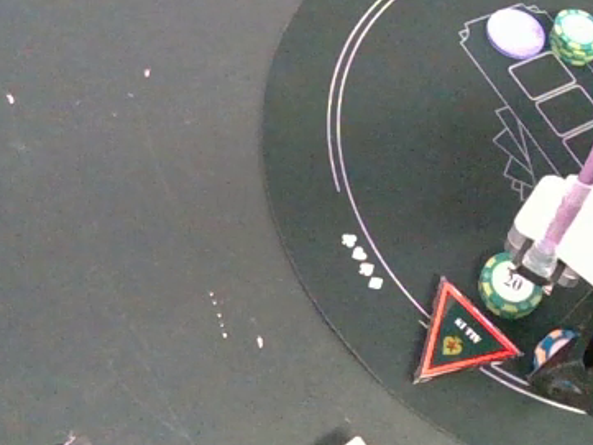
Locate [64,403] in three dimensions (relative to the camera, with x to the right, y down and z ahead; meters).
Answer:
(-0.123, 0.098, 0.361)

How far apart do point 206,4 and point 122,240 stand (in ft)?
0.64

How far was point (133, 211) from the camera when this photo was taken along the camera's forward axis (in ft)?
1.36

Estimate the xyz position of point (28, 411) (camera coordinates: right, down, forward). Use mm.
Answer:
(-141, 101, 358)

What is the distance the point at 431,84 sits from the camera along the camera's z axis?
1.539ft

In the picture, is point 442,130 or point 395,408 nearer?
point 395,408

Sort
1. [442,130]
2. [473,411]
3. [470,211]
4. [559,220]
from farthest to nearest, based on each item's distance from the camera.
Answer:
[442,130], [470,211], [473,411], [559,220]

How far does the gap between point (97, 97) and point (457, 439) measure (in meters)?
0.32

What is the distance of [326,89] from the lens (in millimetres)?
461

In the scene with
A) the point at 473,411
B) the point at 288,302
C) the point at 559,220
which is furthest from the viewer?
the point at 288,302

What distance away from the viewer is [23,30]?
471 mm

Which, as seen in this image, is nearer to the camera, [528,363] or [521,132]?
[528,363]

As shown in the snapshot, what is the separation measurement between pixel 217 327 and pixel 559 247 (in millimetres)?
200

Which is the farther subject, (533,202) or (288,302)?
(288,302)

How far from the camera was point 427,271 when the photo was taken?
402 millimetres

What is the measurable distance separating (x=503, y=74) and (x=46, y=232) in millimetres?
332

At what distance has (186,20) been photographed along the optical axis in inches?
19.01

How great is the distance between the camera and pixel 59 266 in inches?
15.57

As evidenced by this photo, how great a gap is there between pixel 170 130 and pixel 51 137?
72 millimetres

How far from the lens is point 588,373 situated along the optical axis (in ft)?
0.91

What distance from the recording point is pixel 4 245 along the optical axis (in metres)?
0.40

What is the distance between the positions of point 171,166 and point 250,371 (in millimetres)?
143

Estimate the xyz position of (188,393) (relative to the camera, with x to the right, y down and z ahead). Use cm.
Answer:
(-5.9, 9.5, 36.5)
